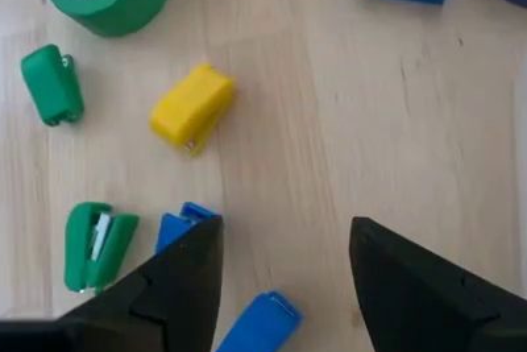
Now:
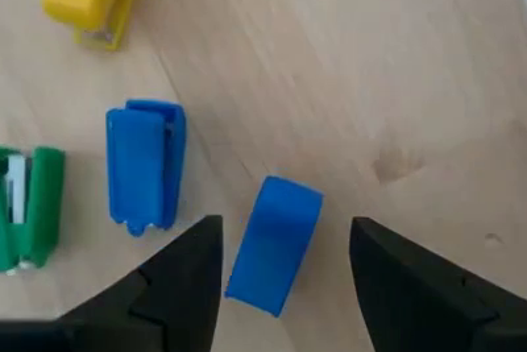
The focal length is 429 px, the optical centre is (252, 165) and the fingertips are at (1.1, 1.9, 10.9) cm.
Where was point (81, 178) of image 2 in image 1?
[144, 238]
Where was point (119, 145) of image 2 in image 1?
[165, 238]
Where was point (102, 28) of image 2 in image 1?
[186, 141]
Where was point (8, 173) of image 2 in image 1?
[97, 225]
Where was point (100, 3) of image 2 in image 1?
[187, 130]
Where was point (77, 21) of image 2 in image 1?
[168, 138]
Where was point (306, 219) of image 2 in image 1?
[283, 330]
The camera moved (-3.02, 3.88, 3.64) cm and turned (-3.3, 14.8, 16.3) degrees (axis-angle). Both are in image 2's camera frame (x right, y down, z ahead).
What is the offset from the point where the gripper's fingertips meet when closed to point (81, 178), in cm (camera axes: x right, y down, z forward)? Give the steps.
Match in image 1: (144, 238)
Lens distortion: small
With the camera's turn undone = (144, 238) rotated by (3.3, -14.8, -16.3) degrees = (43, 265)
Disparity in y = 265 - 178 = 87 px
Pixels from centre = 265 - 165 = 100 px
Depth = (focal length * move down - pixels from centre * move ahead) / disparity = (429 * 3.88 - 100 * 3.64) / 87 = (1664.52 - 364) / 87 = 1300.52 / 87 = 14.9 cm
Right of the camera = (x - centre x) * depth / focal length = (81 - 252) * 14.9 / 429 = -5.9 cm
Down from the camera = (y - centre y) * depth / focal length = (178 - 165) * 14.9 / 429 = 0.5 cm
Offset = (right, down, depth) - fingertips = (-5.9, 0.5, 14.9) - (1.1, 1.9, 10.9) = (-7.0, -1.4, 4.0) cm
Would the fingertips close on that exact spot? no
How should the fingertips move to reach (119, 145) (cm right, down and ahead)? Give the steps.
Match in image 1: (165, 238)
Lens distortion: small
With the camera's turn undone = (165, 238) rotated by (3.3, -14.8, -16.3) degrees = (67, 258)
Disparity in y = 258 - 145 = 113 px
Pixels from centre = 258 - 165 = 93 px
Depth = (focal length * move down - pixels from centre * move ahead) / disparity = (429 * 3.88 - 93 * 3.64) / 113 = (1664.52 - 338.52) / 113 = 1326 / 113 = 11.7 cm
Right of the camera = (x - centre x) * depth / focal length = (119 - 252) * 11.7 / 429 = -3.6 cm
Down from the camera = (y - centre y) * depth / focal length = (145 - 165) * 11.7 / 429 = -0.5 cm
Offset = (right, down, depth) - fingertips = (-3.6, -0.5, 11.7) - (1.1, 1.9, 10.9) = (-4.7, -2.4, 0.8) cm
Would the fingertips close on that exact spot? no
